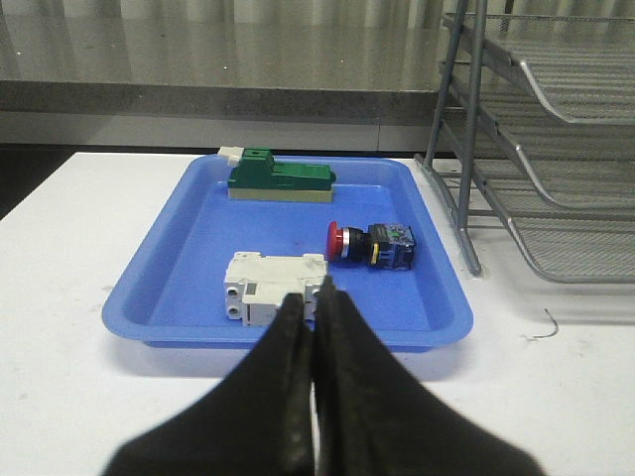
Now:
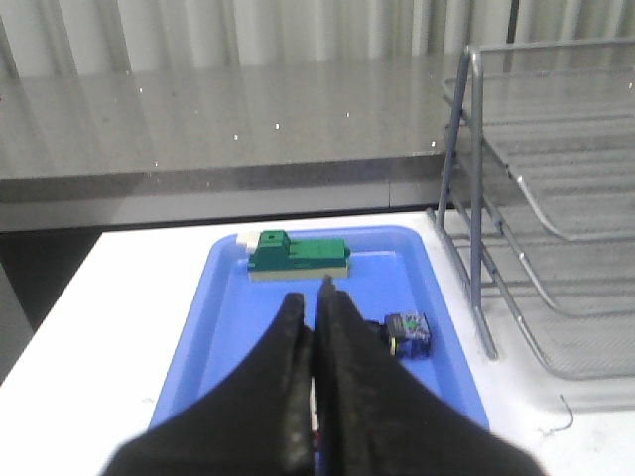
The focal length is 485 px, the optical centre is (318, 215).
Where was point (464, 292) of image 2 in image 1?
[451, 220]
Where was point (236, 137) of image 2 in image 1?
[225, 68]
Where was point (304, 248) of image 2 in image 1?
[288, 169]
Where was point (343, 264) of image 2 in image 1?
[328, 187]
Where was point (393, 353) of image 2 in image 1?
[375, 262]
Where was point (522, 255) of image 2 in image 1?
[519, 147]
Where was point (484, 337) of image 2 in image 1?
[469, 256]
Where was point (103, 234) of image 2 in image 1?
[75, 154]
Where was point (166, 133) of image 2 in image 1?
[151, 60]
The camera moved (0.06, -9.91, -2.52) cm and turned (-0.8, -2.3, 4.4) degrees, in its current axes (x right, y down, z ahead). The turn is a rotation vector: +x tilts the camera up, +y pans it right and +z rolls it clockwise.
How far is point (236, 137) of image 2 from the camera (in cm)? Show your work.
Match in image 1: (225, 68)
Lens distortion: small
Without the rotation = (225, 68) rotated by (0.8, 2.3, -4.4) degrees = (233, 69)
Shift in y = 69 - 137 = -68 px
Pixels from centre = 69 - 215 = -146 px
Depth = (focal length * move down - pixels from centre * move ahead) / shift = (485 * (-9.91) - (-146) * (-2.52)) / (-68) = (-4806.35 - 367.92) / (-68) = -5174.27 / (-68) = 76.1 cm
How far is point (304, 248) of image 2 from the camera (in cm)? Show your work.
Match in image 1: (288, 169)
Lens distortion: small
Without the rotation = (288, 169) rotated by (0.8, 2.3, -4.4) degrees = (304, 164)
Shift in y = 164 - 248 = -84 px
Pixels from centre = 164 - 215 = -51 px
Depth = (focal length * move down - pixels from centre * move ahead) / shift = (485 * (-9.91) - (-51) * (-2.52)) / (-84) = (-4806.35 - 128.52) / (-84) = -4934.87 / (-84) = 58.7 cm
